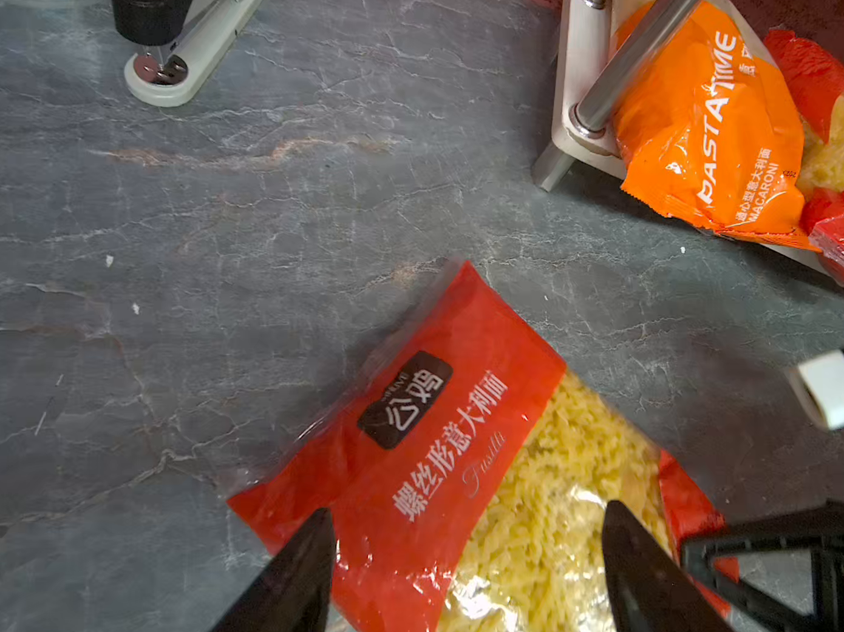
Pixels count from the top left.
<question>If a hand at the photo's centre retreats from the orange PASTATIME bag at (710, 137), does it go left or right?</question>
<answer>left</answer>
<question>To set a cup down as far from the orange PASTATIME bag at (710, 137) as possible, which side of the image should it go on, right or left?</question>
<answer>left</answer>
